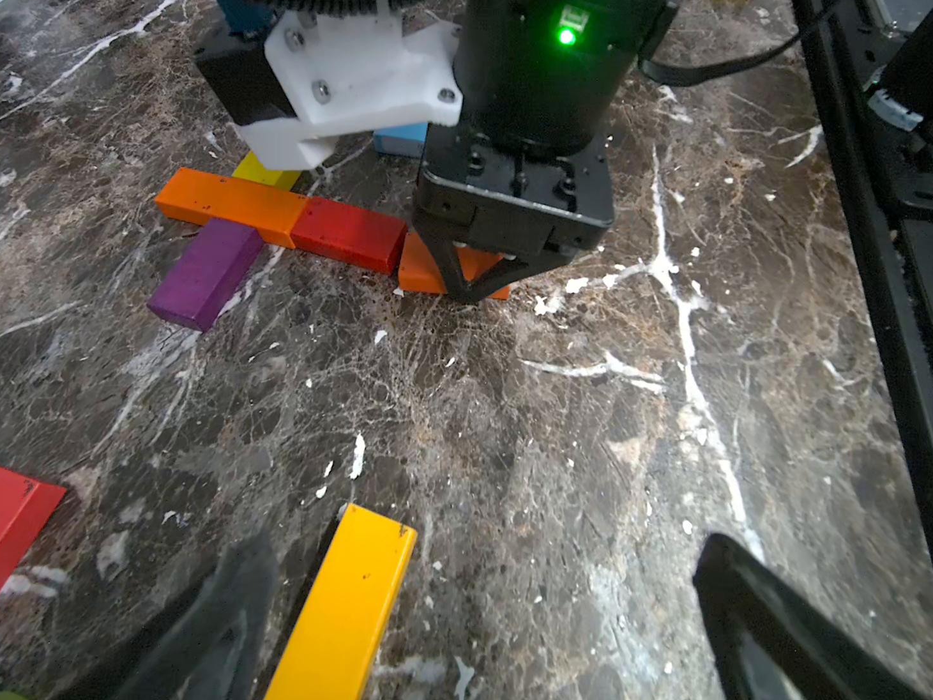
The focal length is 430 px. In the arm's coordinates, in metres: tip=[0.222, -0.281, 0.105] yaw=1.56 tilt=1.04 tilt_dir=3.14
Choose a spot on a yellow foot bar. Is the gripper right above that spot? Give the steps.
Yellow foot bar: at (347, 603)
Spot straight below the gripper: (482, 577)
Gap right in the image ≈ -0.049 m
Gap up in the image ≈ -0.009 m
Image right, in the arm's axes = (cos(yaw), sin(yaw)) = (cos(1.56), sin(1.56)) = (0.011, 1.000)
Image up, in the arm's axes = (-sin(yaw), cos(yaw)) = (-1.000, 0.011)
Move = gap right × image right + gap up × image up = -0.049 × (0.011, 1.000) + (-0.009) × (-1.000, 0.011) = (0.008, -0.049) m
Target = tip + move = (0.222, -0.281) + (0.008, -0.049) = (0.230, -0.330) m
Distance to move = √(0.008² + (-0.049)²) = 0.050 m
Lined up (within 0.02 m)? 0.050 ≥ 0.02, so no
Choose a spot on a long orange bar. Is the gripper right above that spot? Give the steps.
Long orange bar: at (229, 199)
Spot straight below the gripper: (482, 577)
Gap right in the image ≈ -0.147 m
Gap up in the image ≈ 0.181 m
Image right, in the arm's axes = (cos(yaw), sin(yaw)) = (cos(1.56), sin(1.56)) = (0.011, 1.000)
Image up, in the arm's axes = (-sin(yaw), cos(yaw)) = (-1.000, 0.011)
Move = gap right × image right + gap up × image up = -0.147 × (0.011, 1.000) + 0.181 × (-1.000, 0.011) = (-0.183, -0.145) m
Target = tip + move = (0.222, -0.281) + (-0.183, -0.145) = (0.039, -0.426) m
Distance to move = √((-0.183)² + (-0.145)²) = 0.233 m
Lined up (within 0.02 m)? 0.233 ≥ 0.02, so no
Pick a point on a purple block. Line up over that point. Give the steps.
Purple block: at (205, 274)
Spot straight below the gripper: (482, 577)
Gap right in the image ≈ -0.145 m
Gap up in the image ≈ 0.130 m
Image right, in the arm's axes = (cos(yaw), sin(yaw)) = (cos(1.56), sin(1.56)) = (0.011, 1.000)
Image up, in the arm's axes = (-sin(yaw), cos(yaw)) = (-1.000, 0.011)
Move = gap right × image right + gap up × image up = -0.145 × (0.011, 1.000) + 0.130 × (-1.000, 0.011) = (-0.132, -0.144) m
Target = tip + move = (0.222, -0.281) + (-0.132, -0.144) = (0.090, -0.425) m
Distance to move = √((-0.132)² + (-0.144)²) = 0.195 m
Lined up before the move (within 0.02 m)? 0.195 ≥ 0.02, so no
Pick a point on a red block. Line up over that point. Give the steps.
Red block: at (350, 232)
Spot straight below the gripper: (482, 577)
Gap right in the image ≈ -0.073 m
Gap up in the image ≈ 0.157 m
Image right, in the arm's axes = (cos(yaw), sin(yaw)) = (cos(1.56), sin(1.56)) = (0.011, 1.000)
Image up, in the arm's axes = (-sin(yaw), cos(yaw)) = (-1.000, 0.011)
Move = gap right × image right + gap up × image up = -0.073 × (0.011, 1.000) + 0.157 × (-1.000, 0.011) = (-0.158, -0.071) m
Target = tip + move = (0.222, -0.281) + (-0.158, -0.071) = (0.064, -0.352) m
Distance to move = √((-0.158)² + (-0.071)²) = 0.173 m
Lined up before the move (within 0.02 m)? 0.173 ≥ 0.02, so no
